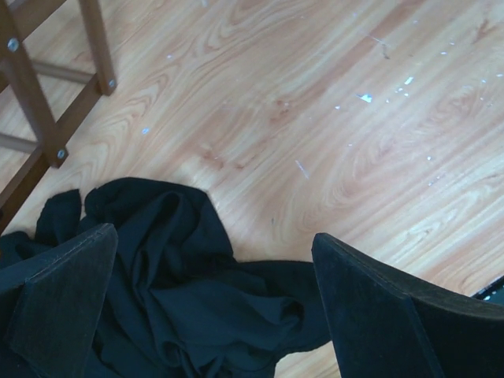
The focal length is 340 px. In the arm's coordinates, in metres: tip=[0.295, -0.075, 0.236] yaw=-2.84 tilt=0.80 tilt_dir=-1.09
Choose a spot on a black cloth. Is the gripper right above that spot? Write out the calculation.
Black cloth: pixel (207, 314)
Spot straight below the gripper: (253, 191)
Error right in the picture ≈ -0.034 m
Error up in the picture ≈ -0.110 m
Picture right, in the arm's axes = (cos(yaw), sin(yaw)) = (cos(-2.84), sin(-2.84)) = (-0.955, -0.297)
Picture up, in the arm's axes = (-sin(yaw), cos(yaw)) = (0.297, -0.955)
Move = error right * picture right + error up * picture up = -0.034 * (-0.955, -0.297) + (-0.110) * (0.297, -0.955) = (0.000, 0.115) m
Goal = tip + move = (0.295, -0.075) + (0.000, 0.115) = (0.295, 0.040) m
Distance to move = sqrt(0.000^2 + 0.115^2) = 0.115 m
Lined up (within 0.02 m)? 0.115 >= 0.02, so no
